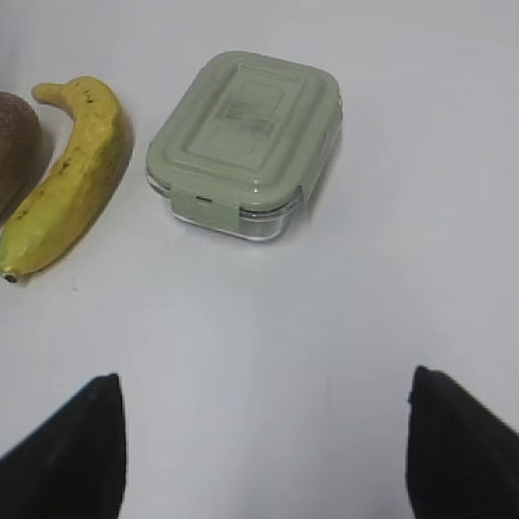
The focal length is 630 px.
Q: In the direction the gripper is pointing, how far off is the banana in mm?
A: 294
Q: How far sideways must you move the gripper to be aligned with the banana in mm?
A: 128 left
